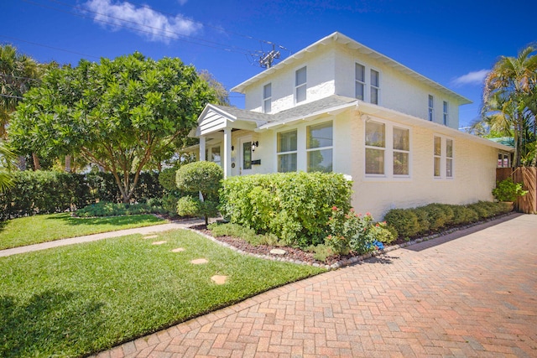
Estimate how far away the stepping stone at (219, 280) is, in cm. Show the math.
Edges: (210, 279), (227, 280)
True span ≈ 26.9 cm
Span in the image = sqrt((227 - 210)^2 + (280 - 279)^2) = 17 px
Focal length ≈ 250 px
Depth = focal length * true span / span in the image = 250 * 26.9 / 17 = 395.6 cm
